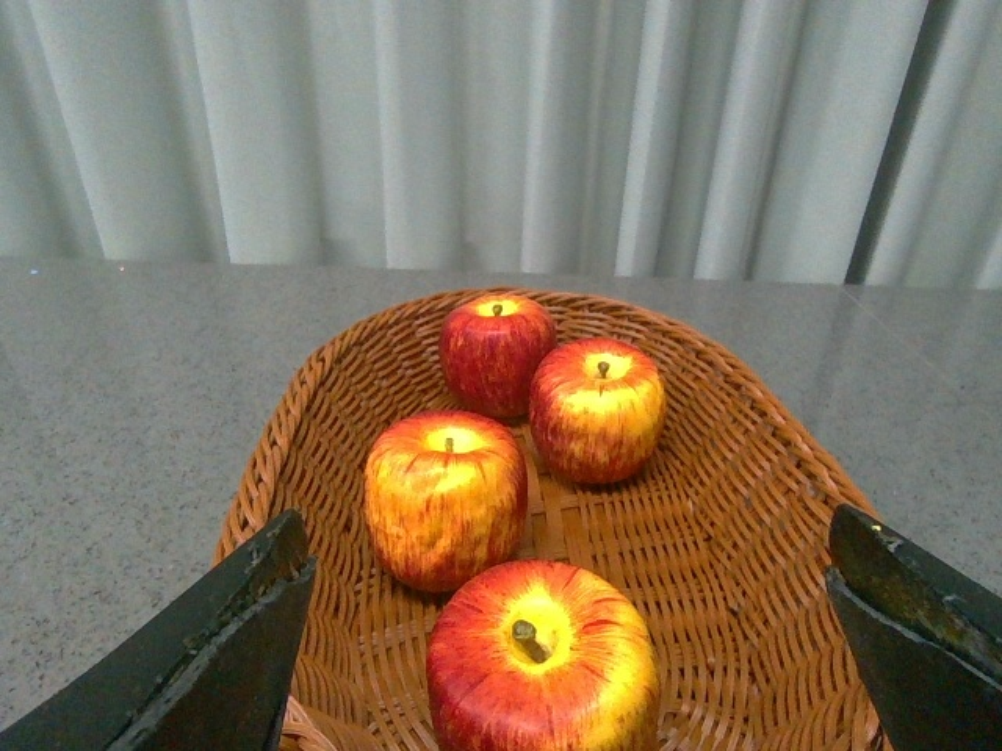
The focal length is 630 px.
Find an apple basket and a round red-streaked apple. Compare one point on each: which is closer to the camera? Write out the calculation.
Apple basket: pixel (711, 538), depth ~ 29.7 cm
Round red-streaked apple: pixel (540, 653), depth ~ 17.2 cm
Depths: 17.2 < 29.7
Closer to the camera: round red-streaked apple
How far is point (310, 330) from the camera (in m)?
0.515
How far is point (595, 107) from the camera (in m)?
0.600
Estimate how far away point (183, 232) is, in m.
0.674
